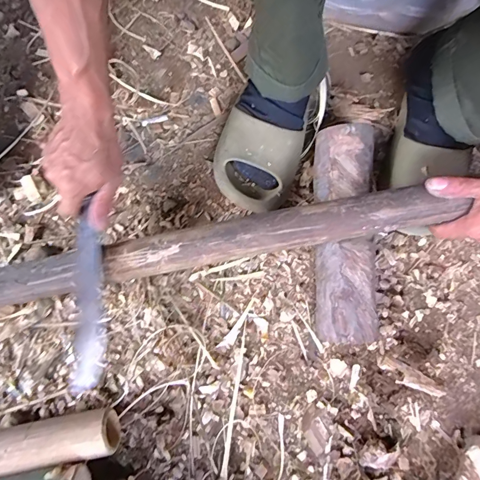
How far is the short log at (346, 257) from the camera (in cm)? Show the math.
Opposite edges: (344, 123), (347, 344)
True size ≈ 28.5 cm
Size in the image = √((347 - 344)² + (344 - 123)²) = 221 px
Focal length ≈ 360 px
Distance from the camera = focal length × true size / size in the image = 360 × 28.5 / 221 = 46.4 cm
